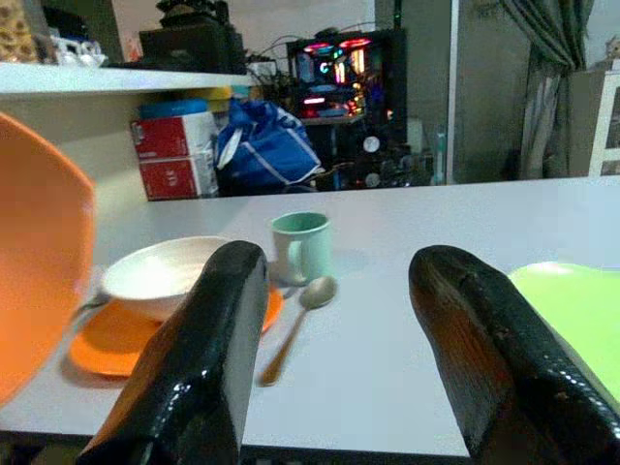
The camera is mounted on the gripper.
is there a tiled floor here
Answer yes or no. no
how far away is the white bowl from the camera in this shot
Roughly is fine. roughly 50 centimetres
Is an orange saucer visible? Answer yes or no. yes
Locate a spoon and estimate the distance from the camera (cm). column 294, row 325, 44 centimetres
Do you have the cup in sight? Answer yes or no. yes
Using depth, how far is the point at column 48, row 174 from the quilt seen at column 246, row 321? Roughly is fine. This photo doesn't show any quilt.
